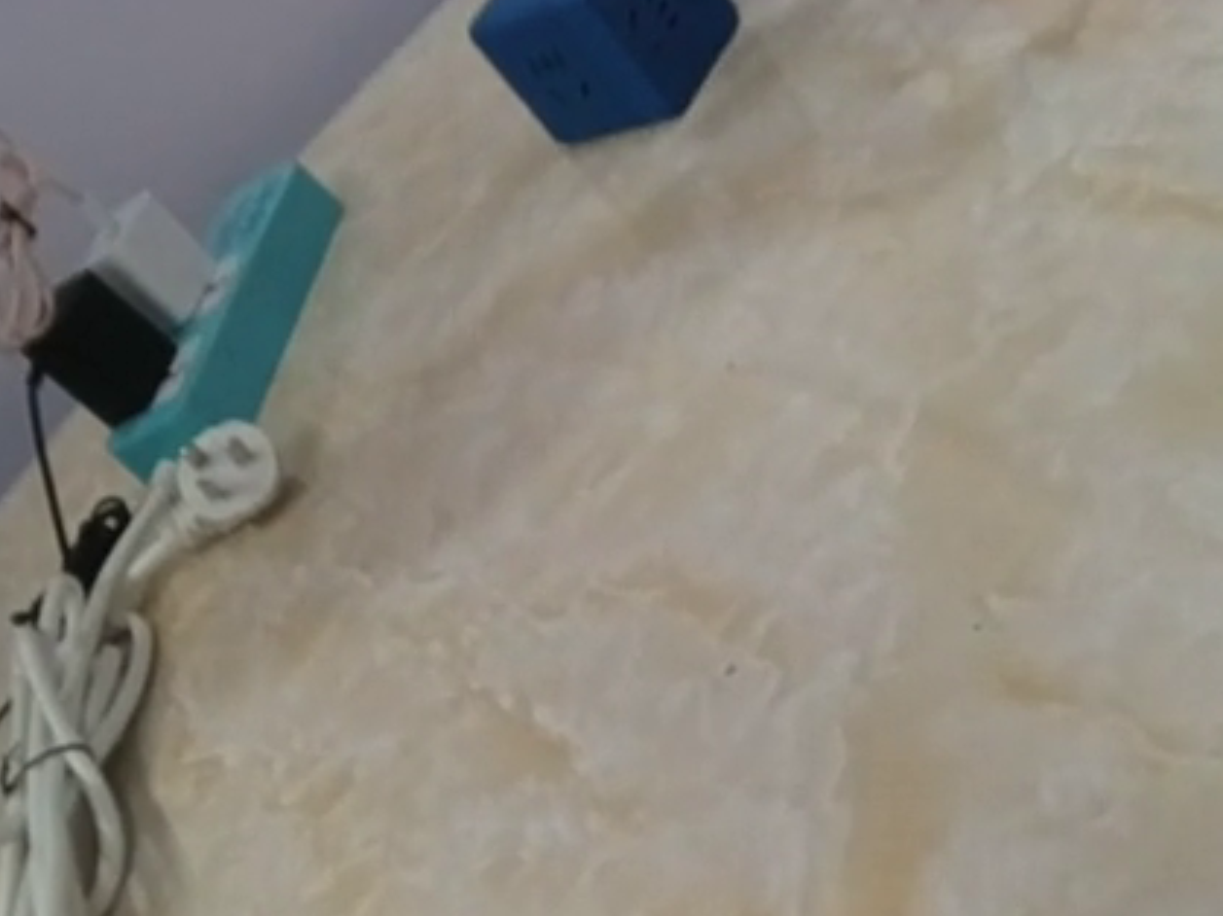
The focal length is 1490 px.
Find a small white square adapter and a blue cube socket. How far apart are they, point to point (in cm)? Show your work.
Small white square adapter: at (144, 255), depth ≈ 54.4 cm
Blue cube socket: at (605, 51), depth ≈ 47.3 cm
Offset in the image plane ≈ 19.0 cm
Depth offset = 54.4 - 47.3 = 7.1 cm
Total distance = sqrt(offset in the image plane^2 + depth offset^2) = sqrt(19.0^2 + 7.1^2) = 20.3 cm
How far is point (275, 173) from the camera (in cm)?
60.3
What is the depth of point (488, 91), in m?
0.605
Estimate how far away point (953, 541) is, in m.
0.315
